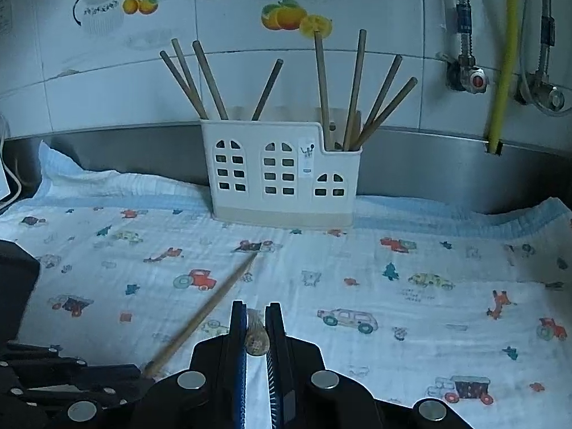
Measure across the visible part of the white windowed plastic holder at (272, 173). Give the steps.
Actual size: about 18.7 cm
Edges: (207, 165), (358, 170)
Size in the image = sqrt((358 - 207)^2 + (170 - 165)^2) = 151 px
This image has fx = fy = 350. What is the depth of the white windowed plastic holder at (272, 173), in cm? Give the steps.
Depth = focal length * actual size / size in the image = 350 * 18.7 / 151 = 43.3 cm
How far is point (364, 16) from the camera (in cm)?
40.2
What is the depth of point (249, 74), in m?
0.481
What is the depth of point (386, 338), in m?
0.277
